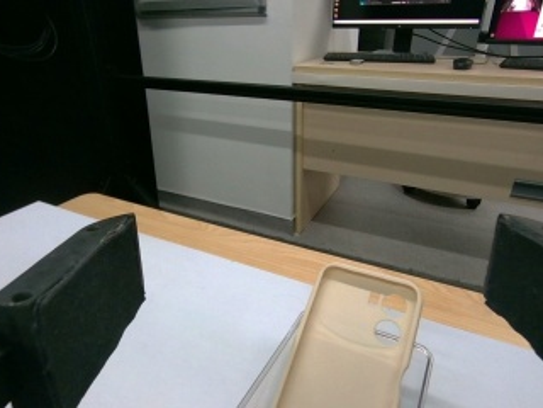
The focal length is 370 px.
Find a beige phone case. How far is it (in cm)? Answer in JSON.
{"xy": [358, 328], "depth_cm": 27.6}
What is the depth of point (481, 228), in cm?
176.0
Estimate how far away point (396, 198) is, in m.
2.066
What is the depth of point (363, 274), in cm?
29.0
